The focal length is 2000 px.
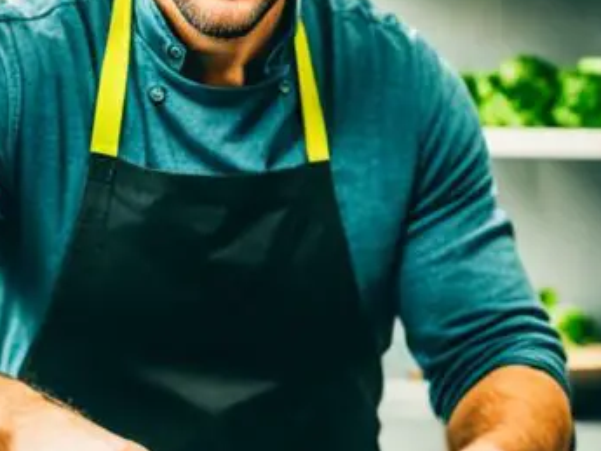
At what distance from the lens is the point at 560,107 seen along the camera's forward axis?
12.6 feet

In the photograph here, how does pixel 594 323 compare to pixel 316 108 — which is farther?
pixel 594 323

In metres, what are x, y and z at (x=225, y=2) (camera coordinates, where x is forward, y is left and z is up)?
(2.24, 0.08, 0.25)

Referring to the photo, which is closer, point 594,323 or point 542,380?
point 542,380

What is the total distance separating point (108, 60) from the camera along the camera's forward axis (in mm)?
2434

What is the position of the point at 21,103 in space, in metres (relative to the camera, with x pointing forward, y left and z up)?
(2.38, 0.33, 0.14)

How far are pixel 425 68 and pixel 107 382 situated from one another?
0.57 m

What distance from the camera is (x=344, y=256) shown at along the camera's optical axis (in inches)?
97.7

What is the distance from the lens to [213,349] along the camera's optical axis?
2466 mm

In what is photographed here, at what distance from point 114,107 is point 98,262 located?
0.62ft

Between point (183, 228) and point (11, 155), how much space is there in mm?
227

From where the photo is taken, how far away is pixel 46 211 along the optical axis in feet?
7.88

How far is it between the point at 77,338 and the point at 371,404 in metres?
0.40

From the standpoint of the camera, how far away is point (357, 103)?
8.26 ft

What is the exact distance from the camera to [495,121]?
3839 millimetres

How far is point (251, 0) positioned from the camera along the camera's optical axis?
2.24 m

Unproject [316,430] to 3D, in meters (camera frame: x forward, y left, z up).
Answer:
(2.48, -0.02, -0.26)

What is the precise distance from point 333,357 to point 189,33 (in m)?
0.44

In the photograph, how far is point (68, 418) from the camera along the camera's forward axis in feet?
6.28

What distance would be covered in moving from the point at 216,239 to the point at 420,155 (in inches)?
11.1

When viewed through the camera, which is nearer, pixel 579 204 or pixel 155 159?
pixel 155 159
